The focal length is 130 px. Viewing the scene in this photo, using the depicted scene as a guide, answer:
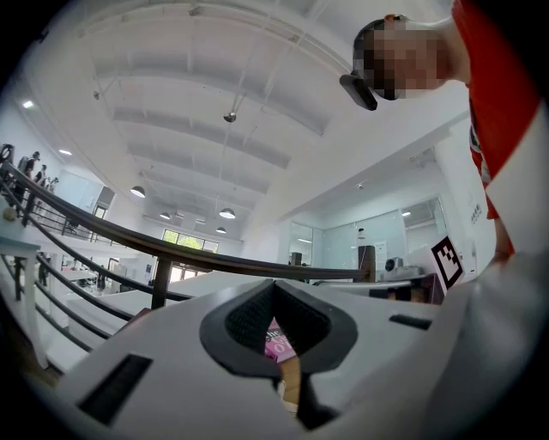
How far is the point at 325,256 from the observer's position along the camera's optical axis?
4.021 metres

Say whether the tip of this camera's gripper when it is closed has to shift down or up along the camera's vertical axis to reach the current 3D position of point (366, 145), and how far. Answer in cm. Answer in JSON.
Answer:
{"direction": "up", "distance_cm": 101.6}

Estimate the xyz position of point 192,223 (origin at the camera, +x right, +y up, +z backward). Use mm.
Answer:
(-4083, -276, -5831)

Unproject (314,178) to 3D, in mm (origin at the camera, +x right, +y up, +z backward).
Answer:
(757, 759, -2333)

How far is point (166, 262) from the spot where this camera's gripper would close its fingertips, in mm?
623

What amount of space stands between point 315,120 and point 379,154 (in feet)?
5.333

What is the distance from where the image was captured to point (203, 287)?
152.8 cm

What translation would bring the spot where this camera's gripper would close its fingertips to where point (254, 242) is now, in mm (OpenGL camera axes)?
(-844, -966, -5184)

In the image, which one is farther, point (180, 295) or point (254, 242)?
point (254, 242)

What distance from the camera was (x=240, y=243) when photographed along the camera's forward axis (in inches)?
251.80

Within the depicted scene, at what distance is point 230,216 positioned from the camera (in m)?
4.036

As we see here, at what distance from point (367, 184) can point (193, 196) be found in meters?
6.471

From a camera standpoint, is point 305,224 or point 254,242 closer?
point 305,224

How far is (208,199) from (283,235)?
12.993ft

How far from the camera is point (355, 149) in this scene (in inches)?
60.49

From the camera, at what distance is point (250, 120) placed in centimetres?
239.6

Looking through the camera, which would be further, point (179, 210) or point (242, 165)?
point (179, 210)

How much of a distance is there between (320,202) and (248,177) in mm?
2855

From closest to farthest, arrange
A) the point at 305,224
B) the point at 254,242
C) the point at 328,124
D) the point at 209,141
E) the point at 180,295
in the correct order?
the point at 180,295 → the point at 328,124 → the point at 209,141 → the point at 305,224 → the point at 254,242

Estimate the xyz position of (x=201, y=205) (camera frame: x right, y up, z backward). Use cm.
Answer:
(-373.9, 64.0, -607.8)

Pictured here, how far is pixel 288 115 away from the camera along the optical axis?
6.643 feet

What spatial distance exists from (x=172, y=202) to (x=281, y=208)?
589.7cm

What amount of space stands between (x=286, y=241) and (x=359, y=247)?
2.506 metres

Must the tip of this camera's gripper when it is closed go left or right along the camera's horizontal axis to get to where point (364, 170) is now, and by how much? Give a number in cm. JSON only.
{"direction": "right", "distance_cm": 112.4}

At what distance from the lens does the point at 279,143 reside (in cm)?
294.6

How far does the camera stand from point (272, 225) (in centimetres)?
418.3

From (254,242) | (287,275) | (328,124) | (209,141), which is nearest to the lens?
(287,275)
